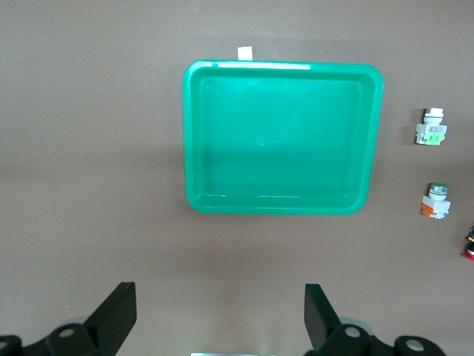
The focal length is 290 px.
Find the true width of the green tray. Answer in centimeters. Round it. Just the number. 33
What's the camera's distance to the green tray? Answer in centimeters. Round it. Just the number. 52
